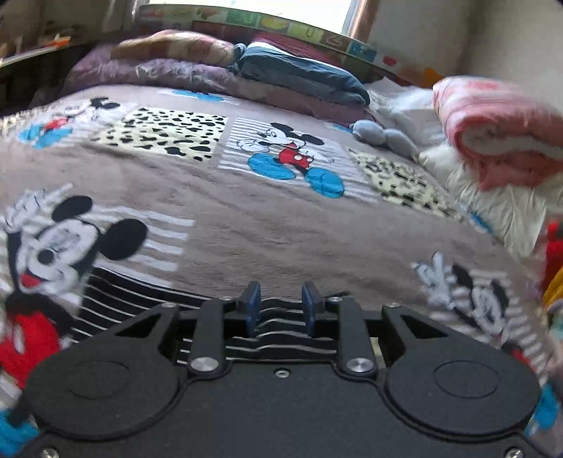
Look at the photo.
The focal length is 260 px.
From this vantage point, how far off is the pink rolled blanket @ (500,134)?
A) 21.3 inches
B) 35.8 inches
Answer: A
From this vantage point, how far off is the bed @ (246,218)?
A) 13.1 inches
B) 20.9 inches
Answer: A
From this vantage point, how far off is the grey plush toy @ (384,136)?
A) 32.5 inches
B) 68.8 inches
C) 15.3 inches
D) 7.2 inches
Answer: A
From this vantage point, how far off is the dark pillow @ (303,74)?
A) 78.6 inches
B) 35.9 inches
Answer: B
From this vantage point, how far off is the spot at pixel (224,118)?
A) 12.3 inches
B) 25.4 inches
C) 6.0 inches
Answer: B
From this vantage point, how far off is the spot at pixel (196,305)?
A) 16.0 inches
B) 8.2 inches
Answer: B
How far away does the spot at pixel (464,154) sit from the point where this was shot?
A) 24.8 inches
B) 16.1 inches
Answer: A
